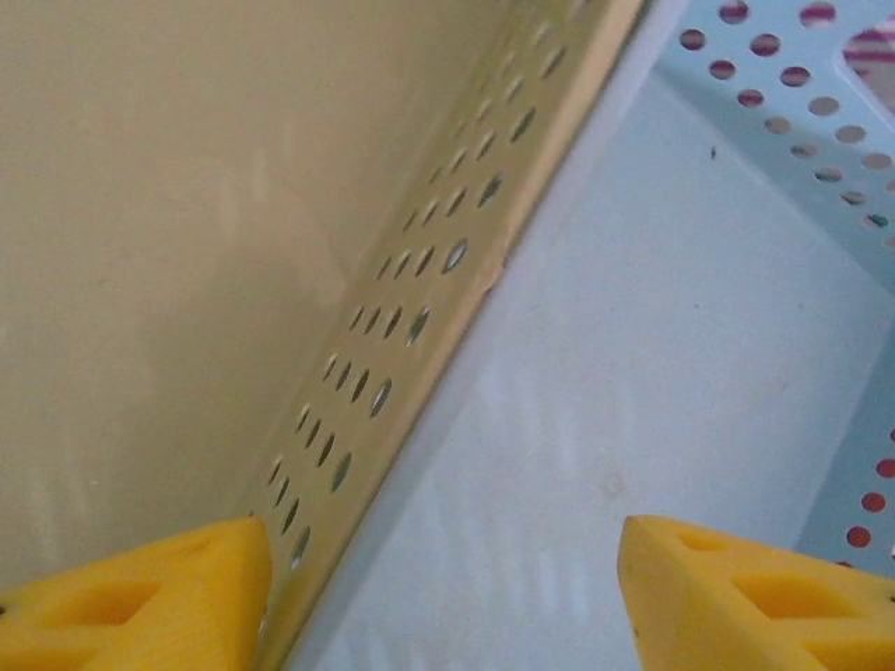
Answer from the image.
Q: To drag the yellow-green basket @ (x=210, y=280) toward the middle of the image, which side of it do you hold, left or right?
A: right
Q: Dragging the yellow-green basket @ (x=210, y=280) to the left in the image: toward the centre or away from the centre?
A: away from the centre
